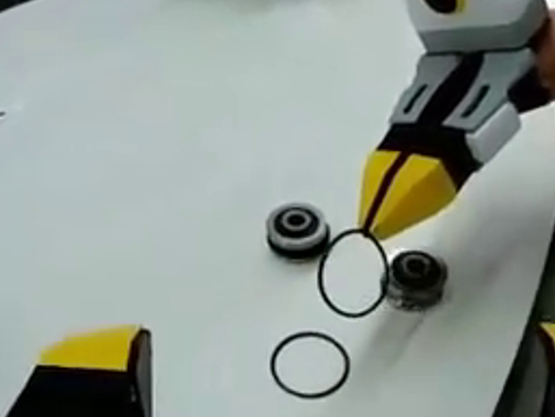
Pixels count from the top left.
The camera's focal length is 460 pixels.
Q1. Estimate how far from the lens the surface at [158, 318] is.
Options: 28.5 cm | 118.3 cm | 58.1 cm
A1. 28.5 cm

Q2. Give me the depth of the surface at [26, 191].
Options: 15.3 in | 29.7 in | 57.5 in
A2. 15.3 in

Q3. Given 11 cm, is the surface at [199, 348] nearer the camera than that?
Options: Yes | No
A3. No

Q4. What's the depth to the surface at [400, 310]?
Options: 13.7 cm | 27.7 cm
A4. 27.7 cm

